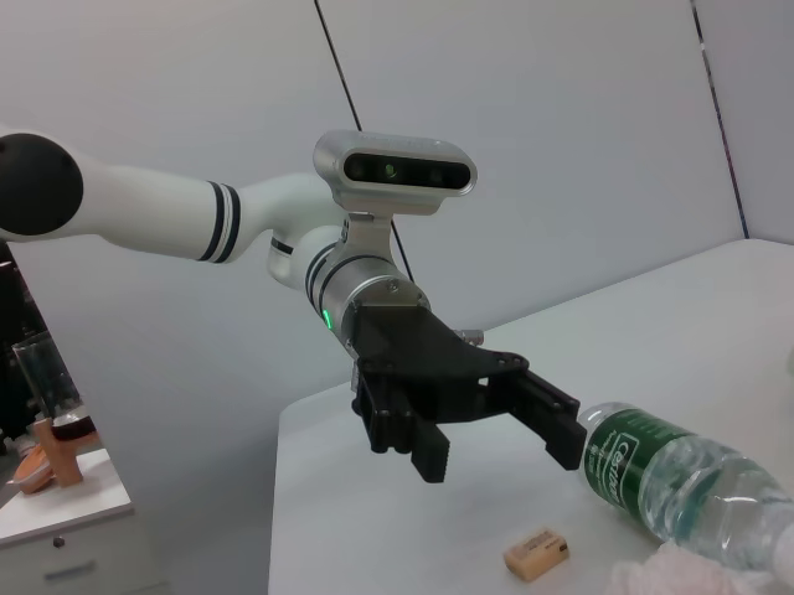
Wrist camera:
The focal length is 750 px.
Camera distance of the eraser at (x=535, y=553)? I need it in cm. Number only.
43.5

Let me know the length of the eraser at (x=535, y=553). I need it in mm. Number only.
36

